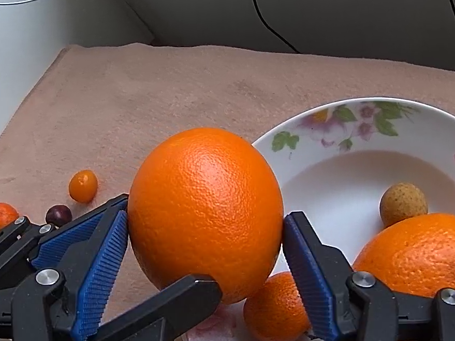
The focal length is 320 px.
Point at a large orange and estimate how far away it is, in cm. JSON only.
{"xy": [205, 213], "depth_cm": 10.0}
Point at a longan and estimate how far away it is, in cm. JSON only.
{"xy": [405, 203], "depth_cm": 12.4}
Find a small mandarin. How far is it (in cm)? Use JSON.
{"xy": [275, 309], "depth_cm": 11.9}
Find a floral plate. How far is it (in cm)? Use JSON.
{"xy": [335, 169], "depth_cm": 16.2}
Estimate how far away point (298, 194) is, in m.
0.167
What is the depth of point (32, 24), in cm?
40.3
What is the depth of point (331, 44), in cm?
37.5
